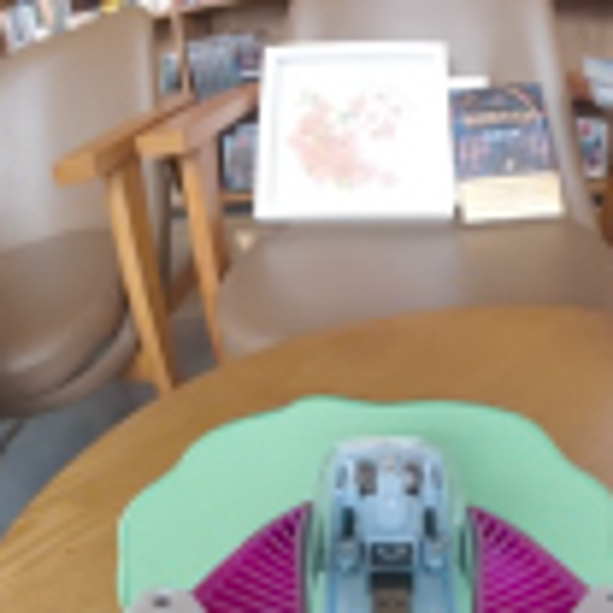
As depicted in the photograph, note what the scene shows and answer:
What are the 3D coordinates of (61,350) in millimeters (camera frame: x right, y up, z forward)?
(-326, -55, 624)

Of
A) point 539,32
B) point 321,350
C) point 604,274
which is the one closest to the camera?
point 321,350

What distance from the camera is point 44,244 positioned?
0.912 metres

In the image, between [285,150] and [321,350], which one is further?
[285,150]

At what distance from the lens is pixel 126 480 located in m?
0.286

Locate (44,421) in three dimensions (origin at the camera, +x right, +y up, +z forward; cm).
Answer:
(-66.2, -27.3, 113.6)

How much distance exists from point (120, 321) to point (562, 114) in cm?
75.7

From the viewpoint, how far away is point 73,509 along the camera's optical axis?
0.269 m

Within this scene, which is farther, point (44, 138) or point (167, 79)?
point (167, 79)

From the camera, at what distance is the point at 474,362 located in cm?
32.5

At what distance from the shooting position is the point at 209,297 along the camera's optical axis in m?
0.741

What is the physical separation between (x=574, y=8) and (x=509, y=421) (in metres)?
1.957

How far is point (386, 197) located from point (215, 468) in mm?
564

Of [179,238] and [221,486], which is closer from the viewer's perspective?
[221,486]

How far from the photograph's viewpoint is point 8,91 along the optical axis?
2.979ft

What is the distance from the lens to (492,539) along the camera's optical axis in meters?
0.121

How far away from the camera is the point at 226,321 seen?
1.900 feet

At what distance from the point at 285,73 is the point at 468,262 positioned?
1.424 ft

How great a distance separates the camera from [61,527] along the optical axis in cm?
25.8

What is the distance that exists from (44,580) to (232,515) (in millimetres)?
122

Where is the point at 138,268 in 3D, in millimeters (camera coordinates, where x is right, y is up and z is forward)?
(-235, 53, 691)

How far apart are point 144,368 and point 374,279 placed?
387mm

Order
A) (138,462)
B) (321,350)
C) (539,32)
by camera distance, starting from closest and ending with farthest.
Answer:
(138,462) → (321,350) → (539,32)
